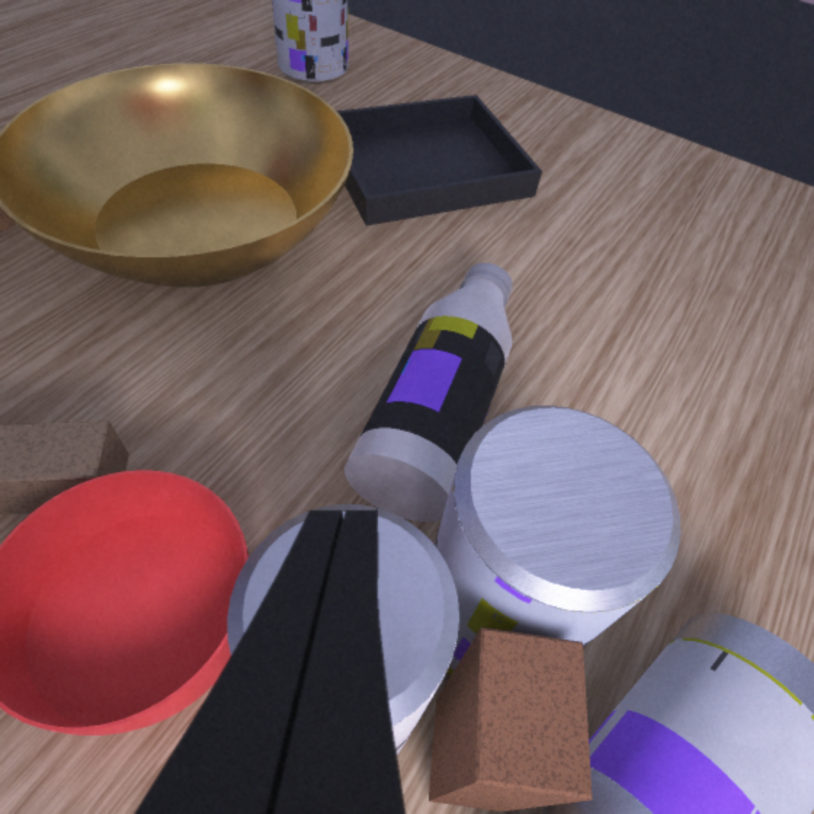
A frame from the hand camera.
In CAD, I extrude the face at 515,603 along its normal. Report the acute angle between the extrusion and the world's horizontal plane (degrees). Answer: 0
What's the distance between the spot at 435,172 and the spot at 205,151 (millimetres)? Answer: 177
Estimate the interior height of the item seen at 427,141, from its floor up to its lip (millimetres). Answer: 18
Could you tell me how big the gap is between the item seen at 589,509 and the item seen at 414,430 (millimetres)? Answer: 11
